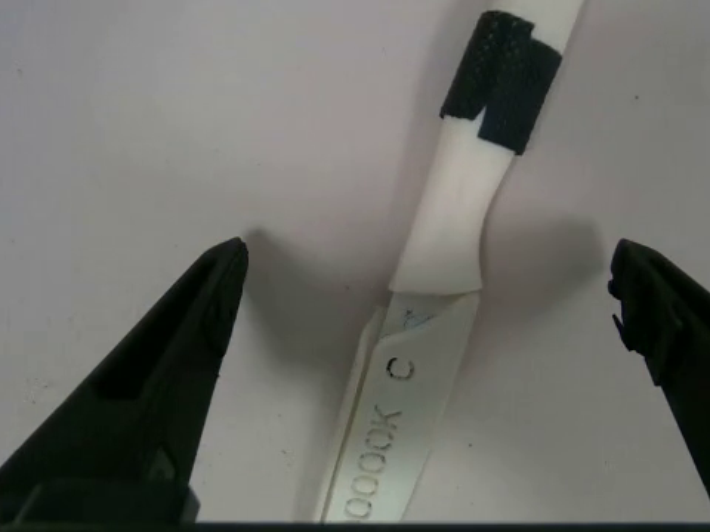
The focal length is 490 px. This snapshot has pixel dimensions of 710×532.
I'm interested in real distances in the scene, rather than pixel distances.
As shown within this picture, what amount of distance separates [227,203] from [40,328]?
61 mm

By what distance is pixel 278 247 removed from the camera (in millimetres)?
130

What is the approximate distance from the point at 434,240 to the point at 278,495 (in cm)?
8.5

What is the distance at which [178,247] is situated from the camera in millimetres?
132

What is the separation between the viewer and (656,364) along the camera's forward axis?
97 millimetres

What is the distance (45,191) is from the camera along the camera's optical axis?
132 millimetres

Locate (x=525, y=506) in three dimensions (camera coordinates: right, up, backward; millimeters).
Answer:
(50, -71, -139)

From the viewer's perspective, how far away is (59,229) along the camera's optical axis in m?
0.133

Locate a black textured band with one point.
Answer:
(503, 82)

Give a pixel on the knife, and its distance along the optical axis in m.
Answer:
[456,207], 0.121 m

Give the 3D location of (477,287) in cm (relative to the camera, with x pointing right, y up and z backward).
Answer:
(3.2, -0.6, -12.6)

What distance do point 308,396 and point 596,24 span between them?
0.410ft

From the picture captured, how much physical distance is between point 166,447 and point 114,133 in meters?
0.085

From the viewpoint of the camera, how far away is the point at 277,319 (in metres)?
0.133

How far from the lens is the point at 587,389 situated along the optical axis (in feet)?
0.435

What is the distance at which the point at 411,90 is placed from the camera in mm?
122
